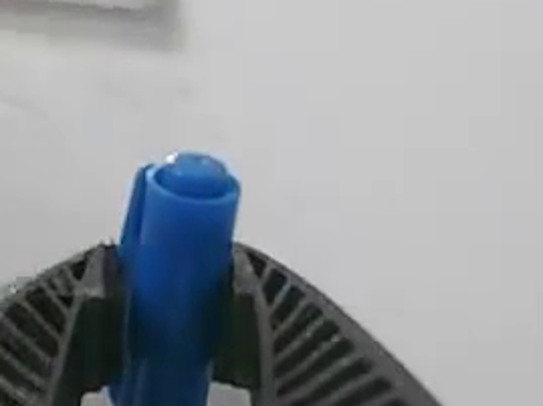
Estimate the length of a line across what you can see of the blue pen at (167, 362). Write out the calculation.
True span ≈ 1.2 cm
Edge pixels: (123, 356), (211, 368)
Apparent span = √((211 - 123)² + (368 - 356)²) = 89 px
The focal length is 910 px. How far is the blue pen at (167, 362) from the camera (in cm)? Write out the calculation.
Depth = focal length × true span / apparent span = 910 × 1.2 / 89 = 12.3 cm
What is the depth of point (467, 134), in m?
0.58
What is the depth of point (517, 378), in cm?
57.3
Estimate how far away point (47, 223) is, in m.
0.95
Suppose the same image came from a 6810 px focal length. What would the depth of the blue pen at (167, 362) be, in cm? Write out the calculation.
Depth = focal length × true span / apparent span = 6810 × 1.2 / 89 = 91.8 cm
